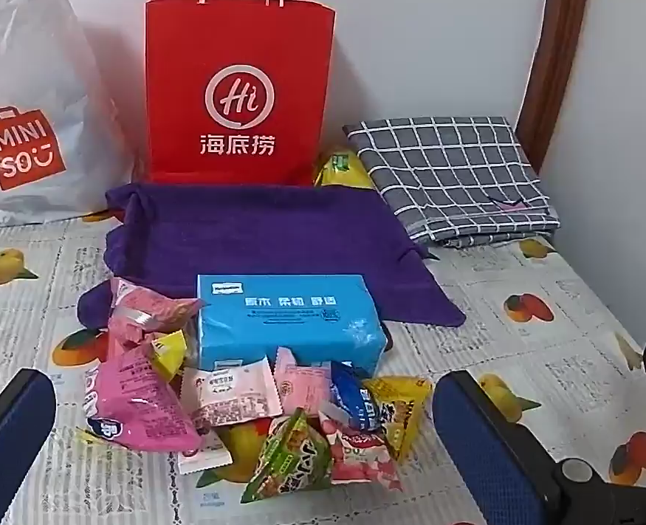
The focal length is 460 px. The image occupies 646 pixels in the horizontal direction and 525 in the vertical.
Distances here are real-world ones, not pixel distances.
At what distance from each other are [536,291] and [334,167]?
334 millimetres

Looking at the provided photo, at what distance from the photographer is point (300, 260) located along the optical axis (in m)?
0.531

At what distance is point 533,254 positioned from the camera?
0.646 meters

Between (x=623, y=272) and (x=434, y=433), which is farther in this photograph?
(x=623, y=272)

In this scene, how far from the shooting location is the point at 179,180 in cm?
56.7

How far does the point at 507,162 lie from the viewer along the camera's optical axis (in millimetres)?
750

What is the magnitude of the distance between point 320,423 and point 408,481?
0.089 metres

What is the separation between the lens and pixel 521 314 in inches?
20.57

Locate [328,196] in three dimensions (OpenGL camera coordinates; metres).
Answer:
(0.008, 0.090, -0.616)

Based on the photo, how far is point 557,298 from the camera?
56.3 cm

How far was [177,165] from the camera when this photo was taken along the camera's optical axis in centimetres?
55.5

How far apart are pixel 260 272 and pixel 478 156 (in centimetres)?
44.9

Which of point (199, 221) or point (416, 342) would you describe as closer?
point (416, 342)

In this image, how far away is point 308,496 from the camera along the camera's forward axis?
30.2 cm

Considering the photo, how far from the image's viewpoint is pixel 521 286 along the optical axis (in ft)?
1.875

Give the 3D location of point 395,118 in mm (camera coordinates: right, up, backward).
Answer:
(127, 239, -735)

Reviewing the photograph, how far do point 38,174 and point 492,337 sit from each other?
55.9 centimetres

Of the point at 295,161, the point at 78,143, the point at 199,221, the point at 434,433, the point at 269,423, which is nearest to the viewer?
the point at 269,423

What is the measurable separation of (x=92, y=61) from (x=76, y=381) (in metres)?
0.375

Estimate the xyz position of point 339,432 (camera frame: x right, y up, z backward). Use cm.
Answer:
(1.5, -12.2, -31.1)

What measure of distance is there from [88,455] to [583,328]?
56.7 cm

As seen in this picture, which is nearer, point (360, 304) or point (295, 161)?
point (360, 304)

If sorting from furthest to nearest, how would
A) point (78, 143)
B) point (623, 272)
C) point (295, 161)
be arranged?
point (623, 272), point (295, 161), point (78, 143)
